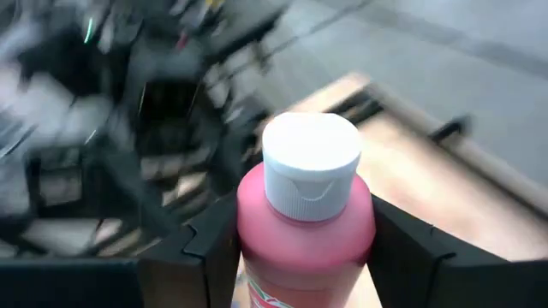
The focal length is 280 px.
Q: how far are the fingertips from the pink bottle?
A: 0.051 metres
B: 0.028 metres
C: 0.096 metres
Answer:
B
